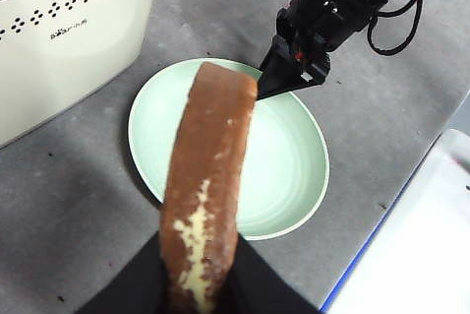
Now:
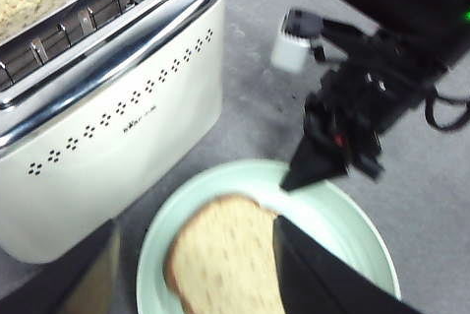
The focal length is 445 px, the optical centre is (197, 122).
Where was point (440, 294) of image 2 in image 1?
[314, 234]
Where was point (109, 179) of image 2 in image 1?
[25, 89]
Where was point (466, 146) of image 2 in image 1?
[347, 117]
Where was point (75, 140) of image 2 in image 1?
[1, 30]
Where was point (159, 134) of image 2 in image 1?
[82, 54]
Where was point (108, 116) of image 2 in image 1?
[40, 14]
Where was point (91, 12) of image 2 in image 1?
out of view
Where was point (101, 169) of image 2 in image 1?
[20, 74]
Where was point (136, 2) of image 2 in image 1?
out of view
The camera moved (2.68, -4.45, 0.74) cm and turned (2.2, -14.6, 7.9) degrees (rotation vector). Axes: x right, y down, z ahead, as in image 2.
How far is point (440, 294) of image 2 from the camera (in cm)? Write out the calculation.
Same point in image 1: (314, 234)
Lens distortion: small
Without the rotation = (314, 234) rotated by (-2.2, 14.6, -7.9) degrees = (467, 239)
Disparity in y = 239 - 294 = -55 px
Pixels from centre = 239 - 122 = 117 px
Depth = (focal length × move down - pixels from centre × move ahead) / disparity = (445 × (-4.45) - 117 × 0.74) / (-55) = (-1980.25 - 86.58) / (-55) = -2066.83 / (-55) = 37.6 cm
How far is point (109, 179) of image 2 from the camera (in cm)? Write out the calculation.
Same point in image 1: (25, 89)
Lens distortion: small
Without the rotation = (25, 89) rotated by (-2.2, 14.6, -7.9) degrees = (144, 123)
Disparity in y = 123 - 179 = -56 px
Pixels from centre = 123 - 122 = 1 px
Depth = (focal length × move down - pixels from centre × move ahead) / disparity = (445 × (-4.45) - 1 × 0.74) / (-56) = (-1980.25 - 0.74) / (-56) = -1980.99 / (-56) = 35.4 cm
